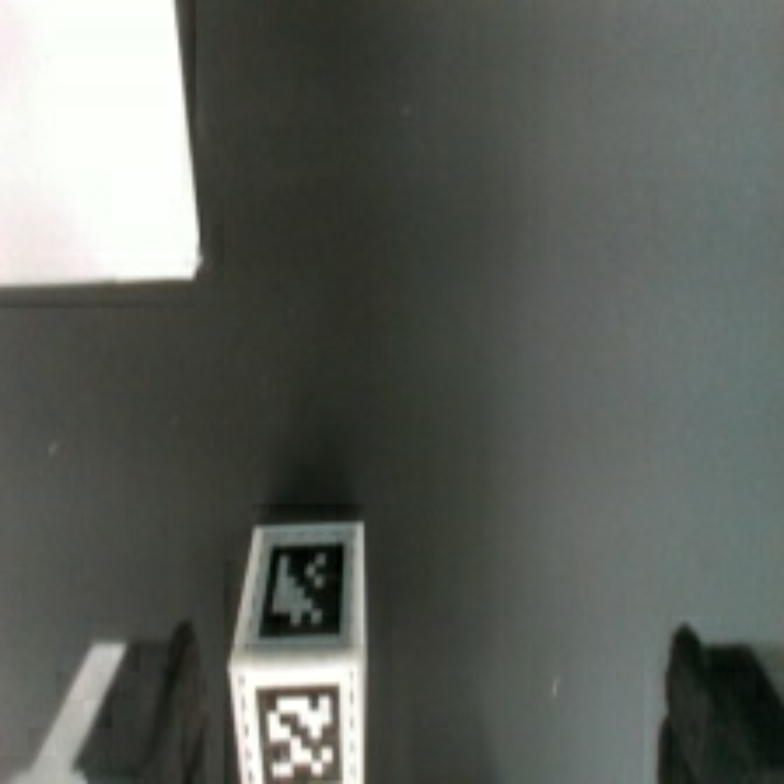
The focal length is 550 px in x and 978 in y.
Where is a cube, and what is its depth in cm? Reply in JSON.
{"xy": [299, 663], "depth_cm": 13.2}
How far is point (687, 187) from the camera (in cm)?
13.4
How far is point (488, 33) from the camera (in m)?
0.123
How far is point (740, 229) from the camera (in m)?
0.137
